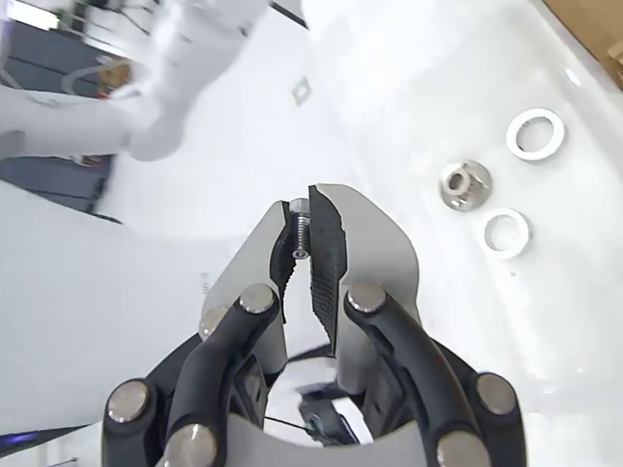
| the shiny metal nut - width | 54 mm. |
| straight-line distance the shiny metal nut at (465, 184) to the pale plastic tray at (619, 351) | 195 mm. |
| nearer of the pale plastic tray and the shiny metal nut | The pale plastic tray. |
